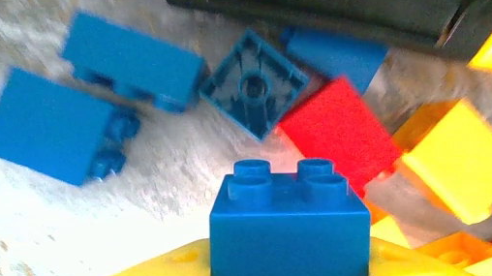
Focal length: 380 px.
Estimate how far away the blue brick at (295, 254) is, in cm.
7.2
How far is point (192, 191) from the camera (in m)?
0.17
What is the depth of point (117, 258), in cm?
16.5
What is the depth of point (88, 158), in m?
0.13
